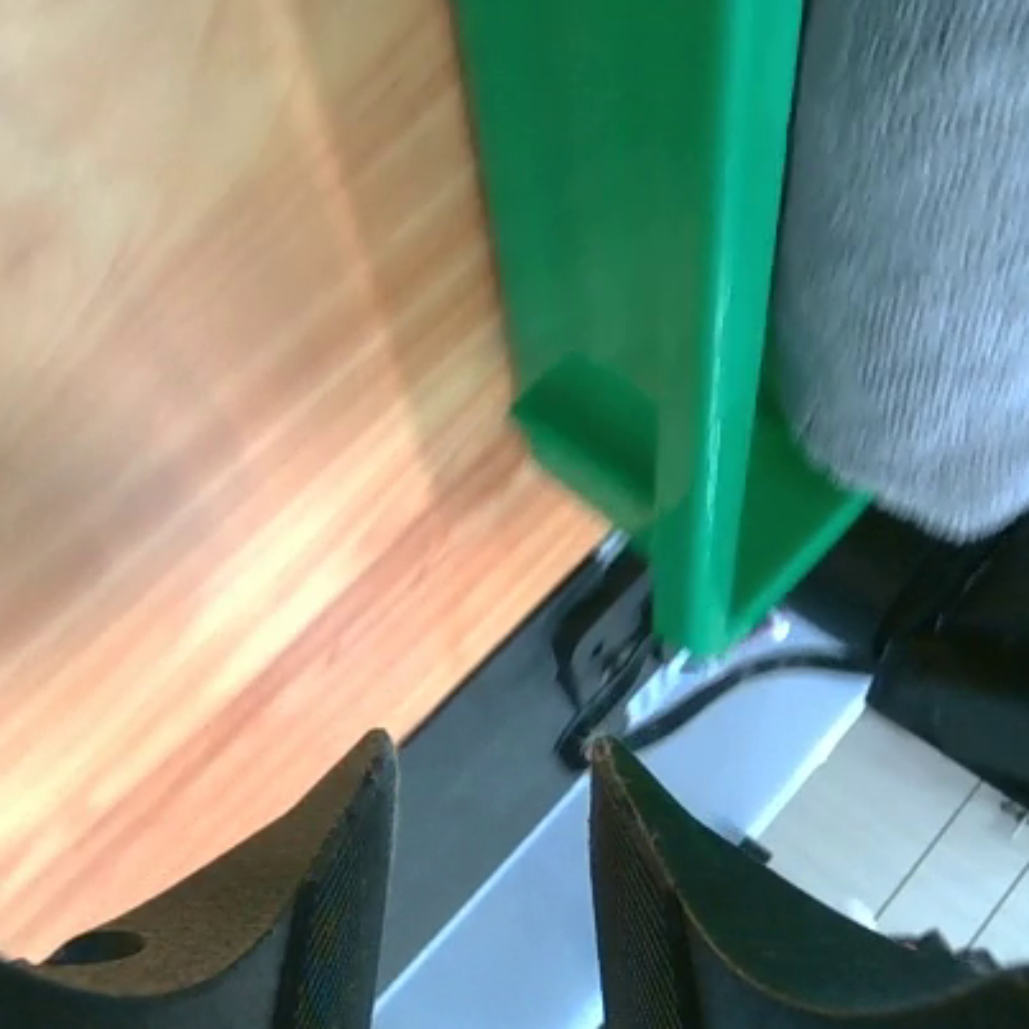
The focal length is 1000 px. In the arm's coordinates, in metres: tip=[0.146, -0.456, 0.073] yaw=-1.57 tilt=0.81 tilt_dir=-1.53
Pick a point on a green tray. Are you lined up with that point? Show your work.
Green tray: pixel (629, 116)
Where the gripper would land, going straight down: (237, 553)
Error right in the picture ≈ 0.042 m
Error up in the picture ≈ 0.076 m
Picture right, in the arm's axes = (cos(yaw), sin(yaw)) = (cos(-1.57), sin(-1.57)) = (0.001, -1.000)
Picture up, in the arm's axes = (-sin(yaw), cos(yaw)) = (1.000, 0.001)
Move = error right · picture right + error up · picture up = 0.042 · (0.001, -1.000) + 0.076 · (1.000, 0.001) = (0.076, -0.042) m
Target = tip + move = (0.146, -0.456) + (0.076, -0.042) = (0.222, -0.498) m
Length of the move = √(0.076² + (-0.042)²) = 0.087 m
Lined up (within 0.02 m)? 0.087 ≥ 0.02, so no
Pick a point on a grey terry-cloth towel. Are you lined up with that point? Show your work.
Grey terry-cloth towel: pixel (1017, 167)
Where the gripper would land, going straight down: (237, 553)
Error right in the picture ≈ 0.091 m
Error up in the picture ≈ 0.065 m
Picture right, in the arm's axes = (cos(yaw), sin(yaw)) = (cos(-1.57), sin(-1.57)) = (0.001, -1.000)
Picture up, in the arm's axes = (-sin(yaw), cos(yaw)) = (1.000, 0.001)
Move = error right · picture right + error up · picture up = 0.091 · (0.001, -1.000) + 0.065 · (1.000, 0.001) = (0.065, -0.091) m
Target = tip + move = (0.146, -0.456) + (0.065, -0.091) = (0.211, -0.547) m
Length of the move = √(0.065² + (-0.091)²) = 0.112 m
Lined up (within 0.02 m)? 0.112 ≥ 0.02, so no
